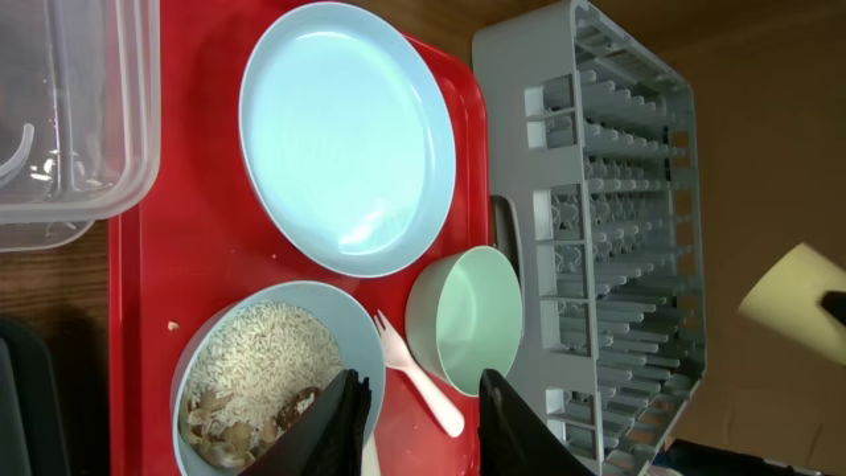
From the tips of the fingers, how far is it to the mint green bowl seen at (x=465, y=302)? 30.5 centimetres.
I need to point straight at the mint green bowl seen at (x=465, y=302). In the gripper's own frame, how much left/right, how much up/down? Right: 3.9 centimetres; down: 15.4 centimetres.
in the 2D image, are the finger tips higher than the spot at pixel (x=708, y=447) Yes.
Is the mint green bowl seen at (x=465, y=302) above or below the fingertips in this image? Above.
